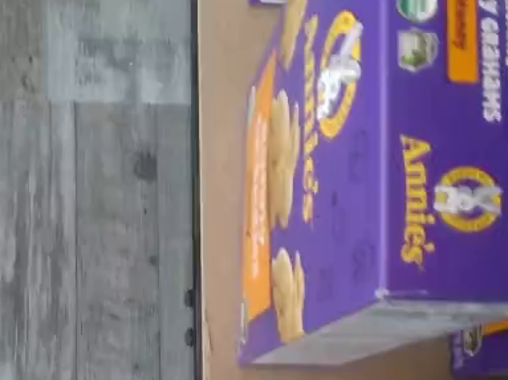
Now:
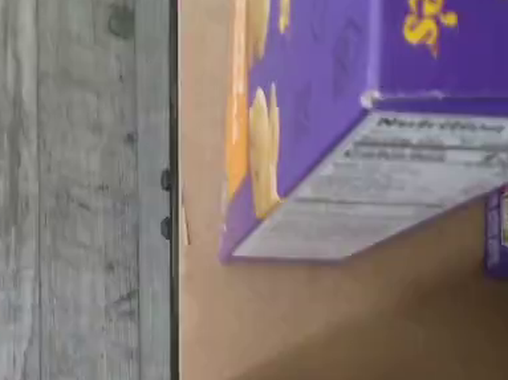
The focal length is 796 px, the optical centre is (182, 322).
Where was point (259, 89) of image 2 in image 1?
[282, 249]
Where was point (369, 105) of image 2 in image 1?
[381, 297]
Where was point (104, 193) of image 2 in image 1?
[131, 306]
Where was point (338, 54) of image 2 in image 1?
[357, 257]
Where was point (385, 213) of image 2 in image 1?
[379, 342]
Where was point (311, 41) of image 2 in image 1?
[333, 238]
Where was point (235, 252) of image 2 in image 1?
[253, 361]
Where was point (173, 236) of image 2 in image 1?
[196, 345]
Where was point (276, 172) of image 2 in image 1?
[301, 315]
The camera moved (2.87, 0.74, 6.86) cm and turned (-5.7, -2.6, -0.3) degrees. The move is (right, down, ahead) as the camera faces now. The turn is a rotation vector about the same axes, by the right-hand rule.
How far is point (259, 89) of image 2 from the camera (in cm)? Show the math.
In image 1: (282, 249)
Lens distortion: small
Corrected for the turn = (282, 249) rotated by (5.7, 2.6, 0.3) degrees = (321, 168)
Disparity in y = 168 - 89 = 79 px
Pixels from centre = 168 - 322 = -154 px
Depth = (focal length * move down - pixels from centre * move ahead) / disparity = (796 * 0.74 - (-154) * 6.86) / 79 = (589.04 - (-1056.44)) / 79 = 1645.48 / 79 = 20.8 cm
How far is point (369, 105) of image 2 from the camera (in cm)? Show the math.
In image 1: (381, 297)
Lens distortion: small
Corrected for the turn = (381, 297) rotated by (5.7, 2.6, 0.3) degrees = (422, 218)
Disparity in y = 218 - 105 = 113 px
Pixels from centre = 218 - 322 = -104 px
Depth = (focal length * move down - pixels from centre * move ahead) / disparity = (796 * 0.74 - (-104) * 6.86) / 113 = (589.04 - (-713.44)) / 113 = 1302.48 / 113 = 11.5 cm
